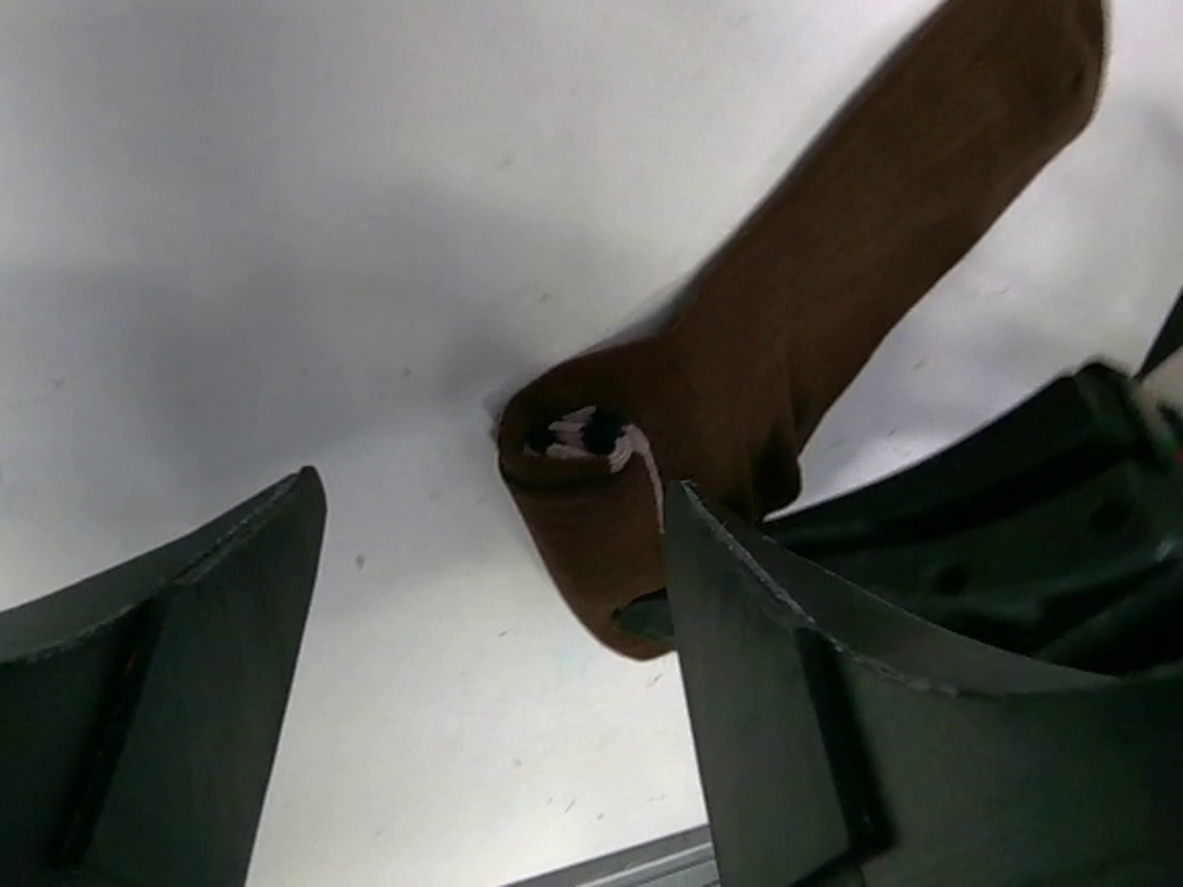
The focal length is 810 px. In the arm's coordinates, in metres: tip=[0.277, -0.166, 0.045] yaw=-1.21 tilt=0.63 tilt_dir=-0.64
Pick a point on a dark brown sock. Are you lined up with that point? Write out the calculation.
Dark brown sock: at (993, 85)
Where the gripper would land if lowered straight down: (408, 402)
Offset right in the picture ≈ 0.169 m
Offset up in the picture ≈ 0.053 m
Picture right, in the arm's axes = (cos(yaw), sin(yaw)) = (cos(-1.21), sin(-1.21)) = (0.353, -0.936)
Picture up, in the arm's axes = (-sin(yaw), cos(yaw)) = (0.936, 0.353)
Move = offset right × picture right + offset up × picture up = 0.169 × (0.353, -0.936) + 0.053 × (0.936, 0.353) = (0.109, -0.139) m
Goal = tip + move = (0.277, -0.166) + (0.109, -0.139) = (0.386, -0.305) m
Length of the move = √(0.109² + (-0.139)²) = 0.177 m
Lined up (within 0.02 m)? 0.177 ≥ 0.02, so no
